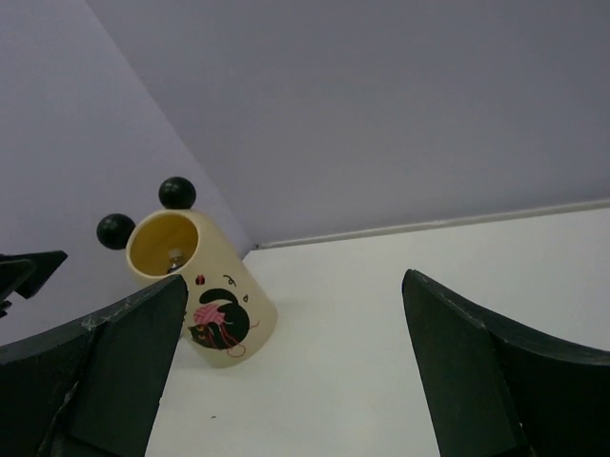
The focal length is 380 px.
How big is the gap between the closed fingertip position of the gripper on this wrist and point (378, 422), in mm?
480

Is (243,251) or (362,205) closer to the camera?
(362,205)

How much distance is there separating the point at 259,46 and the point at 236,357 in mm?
651

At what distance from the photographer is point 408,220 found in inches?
36.39

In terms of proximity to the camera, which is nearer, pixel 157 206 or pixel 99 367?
pixel 99 367

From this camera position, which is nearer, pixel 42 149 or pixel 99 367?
pixel 99 367

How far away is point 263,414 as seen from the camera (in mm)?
643

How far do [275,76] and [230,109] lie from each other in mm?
172

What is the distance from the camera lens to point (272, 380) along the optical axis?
2.298 ft

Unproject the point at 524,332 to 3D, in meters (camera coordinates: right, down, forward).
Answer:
(0.050, 0.023, 0.085)

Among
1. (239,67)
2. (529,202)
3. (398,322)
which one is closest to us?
(398,322)

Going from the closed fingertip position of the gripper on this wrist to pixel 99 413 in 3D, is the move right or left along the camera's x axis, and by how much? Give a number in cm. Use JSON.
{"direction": "left", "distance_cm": 4.3}

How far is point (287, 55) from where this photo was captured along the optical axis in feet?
2.56

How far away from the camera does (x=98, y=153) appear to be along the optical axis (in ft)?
2.96

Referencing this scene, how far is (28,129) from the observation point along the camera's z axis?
79.0 cm

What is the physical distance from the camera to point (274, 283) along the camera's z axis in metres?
0.97

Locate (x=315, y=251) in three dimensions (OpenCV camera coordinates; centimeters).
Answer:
(2.2, 5.5, 101.3)

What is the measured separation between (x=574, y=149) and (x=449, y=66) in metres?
0.27

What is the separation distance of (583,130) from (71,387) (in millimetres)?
791

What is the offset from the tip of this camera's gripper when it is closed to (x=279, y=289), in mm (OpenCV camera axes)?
(-62, 126, 790)

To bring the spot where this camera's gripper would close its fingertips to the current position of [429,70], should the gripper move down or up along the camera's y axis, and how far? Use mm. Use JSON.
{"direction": "up", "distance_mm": 311}

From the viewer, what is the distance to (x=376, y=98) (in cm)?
75.7

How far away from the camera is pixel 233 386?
2.395 ft

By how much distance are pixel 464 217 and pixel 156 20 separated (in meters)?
0.84

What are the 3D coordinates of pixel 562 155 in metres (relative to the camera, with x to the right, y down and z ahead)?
(0.464, -0.138, 0.675)

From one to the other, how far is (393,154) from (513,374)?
2.605 feet

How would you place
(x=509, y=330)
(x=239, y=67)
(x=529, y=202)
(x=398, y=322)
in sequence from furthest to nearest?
1. (x=239, y=67)
2. (x=529, y=202)
3. (x=398, y=322)
4. (x=509, y=330)
